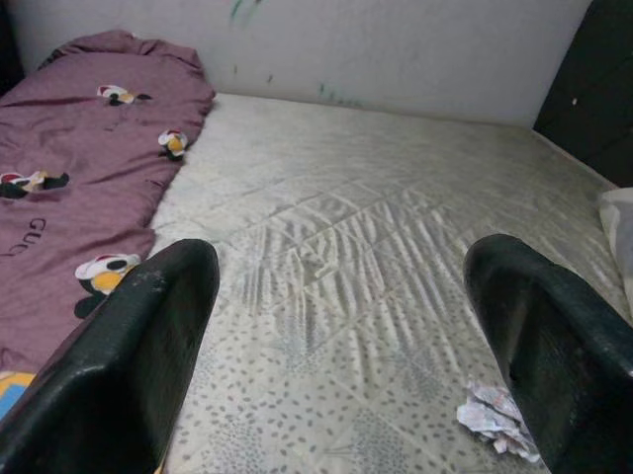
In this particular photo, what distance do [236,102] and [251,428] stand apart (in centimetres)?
108.5

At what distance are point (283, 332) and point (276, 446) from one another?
0.158 m

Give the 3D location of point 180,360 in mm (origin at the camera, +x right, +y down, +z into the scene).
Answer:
(-27, 24, 79)

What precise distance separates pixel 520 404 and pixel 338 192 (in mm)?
835

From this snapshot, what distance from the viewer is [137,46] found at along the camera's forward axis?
120.9 centimetres

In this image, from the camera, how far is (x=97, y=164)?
0.796m

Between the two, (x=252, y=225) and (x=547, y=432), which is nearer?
(x=547, y=432)

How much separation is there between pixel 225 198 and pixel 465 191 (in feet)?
1.940

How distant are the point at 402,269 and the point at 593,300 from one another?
25.64 inches

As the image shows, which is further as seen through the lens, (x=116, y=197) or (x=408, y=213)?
(x=408, y=213)

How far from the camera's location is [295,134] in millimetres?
1143

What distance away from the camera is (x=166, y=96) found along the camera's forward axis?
1116 millimetres

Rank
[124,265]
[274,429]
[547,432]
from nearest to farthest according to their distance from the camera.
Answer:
1. [547,432]
2. [274,429]
3. [124,265]

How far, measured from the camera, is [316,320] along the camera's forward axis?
58.0 centimetres

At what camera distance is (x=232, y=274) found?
2.089ft

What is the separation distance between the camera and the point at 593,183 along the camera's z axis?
3.893ft

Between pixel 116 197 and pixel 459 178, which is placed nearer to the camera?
pixel 116 197

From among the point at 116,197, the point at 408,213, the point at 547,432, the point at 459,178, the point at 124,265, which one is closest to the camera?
the point at 547,432

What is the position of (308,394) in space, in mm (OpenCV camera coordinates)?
(-13, 188, 481)

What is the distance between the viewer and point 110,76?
1.106 metres

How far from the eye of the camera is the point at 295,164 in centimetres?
98.8

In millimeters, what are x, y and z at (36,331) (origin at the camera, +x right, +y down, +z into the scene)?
(-335, 111, 475)

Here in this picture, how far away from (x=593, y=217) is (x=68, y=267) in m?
1.129
